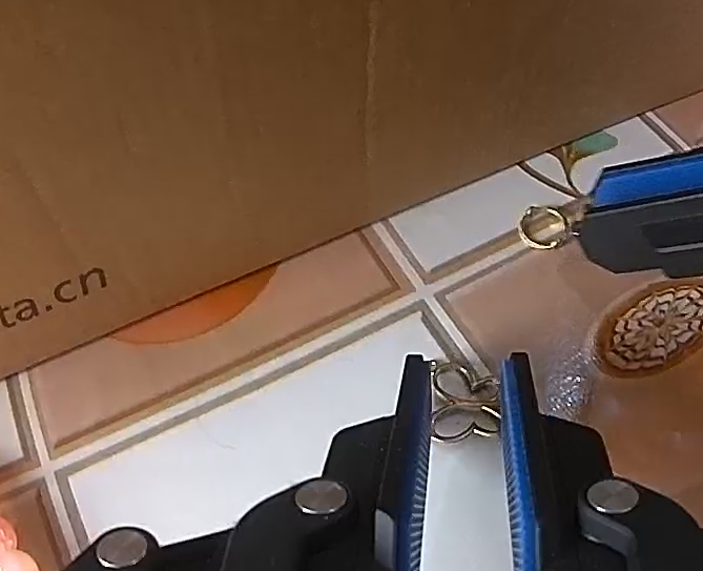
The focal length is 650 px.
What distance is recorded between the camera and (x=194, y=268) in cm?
14.2

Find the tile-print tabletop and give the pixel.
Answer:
[253,474]

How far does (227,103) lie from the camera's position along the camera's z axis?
0.361 ft

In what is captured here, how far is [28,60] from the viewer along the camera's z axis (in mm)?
84

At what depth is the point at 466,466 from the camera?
4.98 inches

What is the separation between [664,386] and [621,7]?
9.1cm

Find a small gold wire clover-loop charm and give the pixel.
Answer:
(463, 403)

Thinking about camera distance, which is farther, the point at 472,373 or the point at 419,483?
the point at 472,373

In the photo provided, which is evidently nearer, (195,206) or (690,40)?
(195,206)

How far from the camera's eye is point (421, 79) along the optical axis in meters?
0.127

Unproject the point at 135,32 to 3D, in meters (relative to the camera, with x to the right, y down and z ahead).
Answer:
(-0.034, -0.037, 0.090)

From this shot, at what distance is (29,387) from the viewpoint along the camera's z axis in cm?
13.9

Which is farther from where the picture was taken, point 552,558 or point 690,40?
point 690,40

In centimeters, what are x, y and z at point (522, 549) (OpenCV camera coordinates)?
(2.1, 3.5, 7.6)

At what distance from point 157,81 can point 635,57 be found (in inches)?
4.95

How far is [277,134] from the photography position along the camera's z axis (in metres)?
0.121

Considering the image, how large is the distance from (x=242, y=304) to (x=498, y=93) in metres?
0.077

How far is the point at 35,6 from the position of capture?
0.256 feet

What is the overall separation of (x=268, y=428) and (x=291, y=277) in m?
0.038
